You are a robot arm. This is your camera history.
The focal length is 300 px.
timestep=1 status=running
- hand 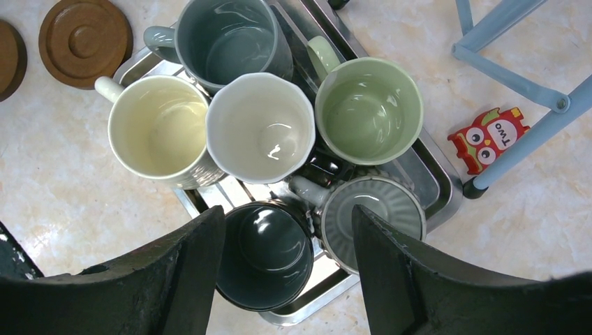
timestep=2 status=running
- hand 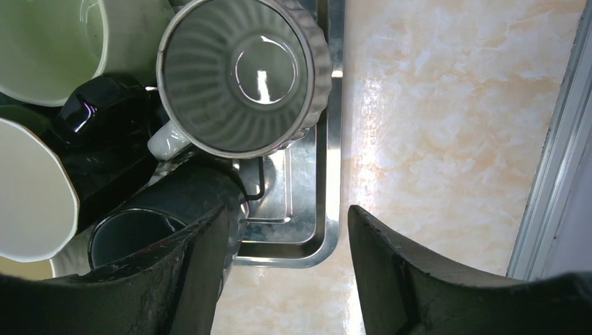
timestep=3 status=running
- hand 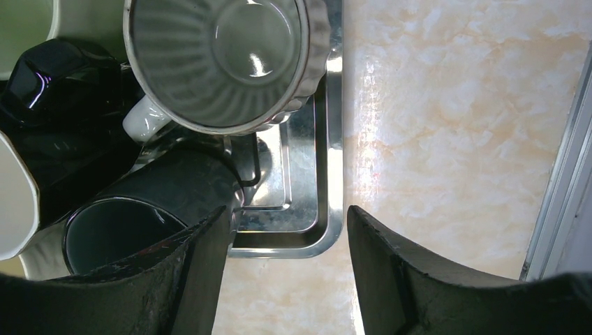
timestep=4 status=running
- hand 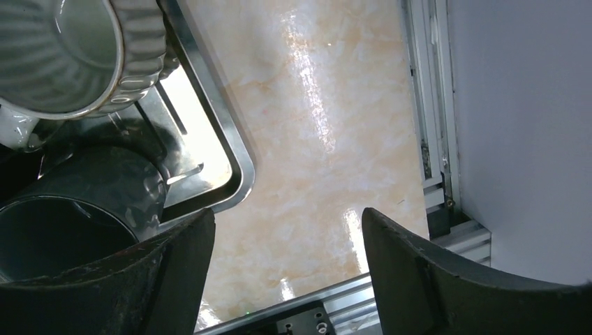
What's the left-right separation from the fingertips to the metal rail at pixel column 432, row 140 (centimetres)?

15.0 cm right

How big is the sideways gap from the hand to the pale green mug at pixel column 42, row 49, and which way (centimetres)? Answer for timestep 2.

16.0 cm left

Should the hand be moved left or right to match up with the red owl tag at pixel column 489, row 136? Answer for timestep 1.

right

